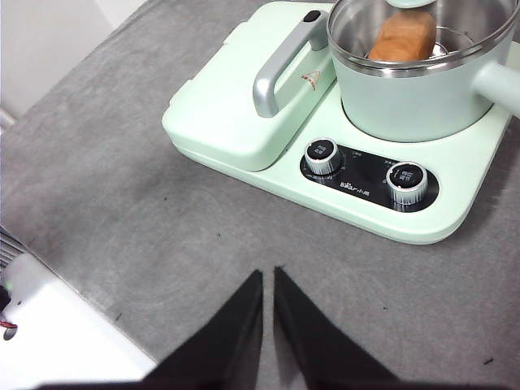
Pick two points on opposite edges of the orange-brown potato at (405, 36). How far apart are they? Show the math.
Actual size ~ 5.4 cm
Edge pixels: (377, 36), (435, 36)
Apparent size = 435 - 377 = 58 px
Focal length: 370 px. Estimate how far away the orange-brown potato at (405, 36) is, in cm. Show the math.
Depth = focal length * actual size / apparent size = 370 * 5.4 / 58 = 34.4 cm
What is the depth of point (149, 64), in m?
0.718
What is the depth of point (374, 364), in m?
0.071
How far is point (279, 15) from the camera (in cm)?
49.3
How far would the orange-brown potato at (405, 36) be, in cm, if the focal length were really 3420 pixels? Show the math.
Depth = focal length * actual size / apparent size = 3420 * 5.4 / 58 = 318.4 cm
